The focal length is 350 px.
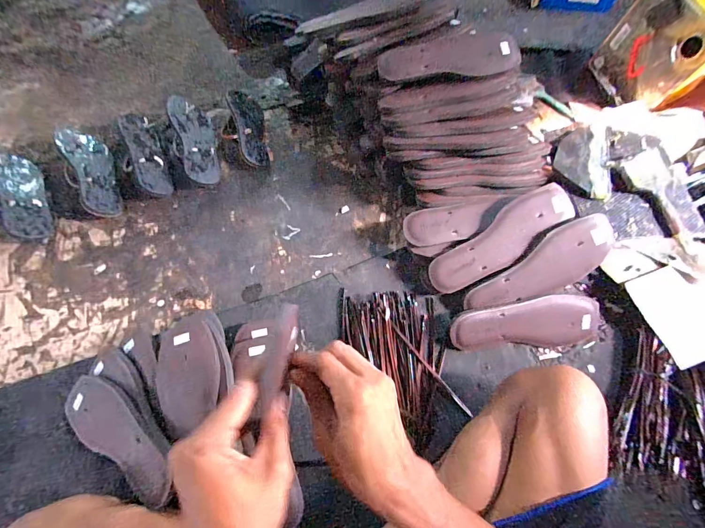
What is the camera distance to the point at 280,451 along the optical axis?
277mm

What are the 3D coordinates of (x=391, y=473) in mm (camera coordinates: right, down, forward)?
(30, 163, 273)

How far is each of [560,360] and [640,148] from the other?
0.40 metres

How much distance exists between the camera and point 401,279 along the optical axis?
650 millimetres

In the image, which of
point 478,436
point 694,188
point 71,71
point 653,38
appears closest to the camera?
point 478,436

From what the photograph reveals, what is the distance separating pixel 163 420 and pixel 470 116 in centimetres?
68.4

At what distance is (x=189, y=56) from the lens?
0.99 m

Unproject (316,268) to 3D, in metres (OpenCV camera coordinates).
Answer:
(-0.069, 0.008, 0.665)

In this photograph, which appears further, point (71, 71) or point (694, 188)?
point (71, 71)

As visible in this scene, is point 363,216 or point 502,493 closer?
point 502,493

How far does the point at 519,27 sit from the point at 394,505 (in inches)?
53.05

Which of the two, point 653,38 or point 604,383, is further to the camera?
point 653,38

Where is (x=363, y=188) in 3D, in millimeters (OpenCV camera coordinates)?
(25, -163, 759)

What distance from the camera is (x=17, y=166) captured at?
2.398 feet

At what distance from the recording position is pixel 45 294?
646mm

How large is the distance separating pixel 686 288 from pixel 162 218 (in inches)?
38.18

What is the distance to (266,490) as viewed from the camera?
0.830 feet

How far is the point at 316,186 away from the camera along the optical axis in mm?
748

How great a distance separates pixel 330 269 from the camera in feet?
2.19

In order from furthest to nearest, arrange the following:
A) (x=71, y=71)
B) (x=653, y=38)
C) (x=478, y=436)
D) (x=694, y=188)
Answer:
(x=71, y=71) → (x=653, y=38) → (x=694, y=188) → (x=478, y=436)

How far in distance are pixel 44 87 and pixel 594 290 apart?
4.529ft

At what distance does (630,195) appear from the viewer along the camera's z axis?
587mm

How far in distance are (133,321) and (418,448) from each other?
20.71 inches
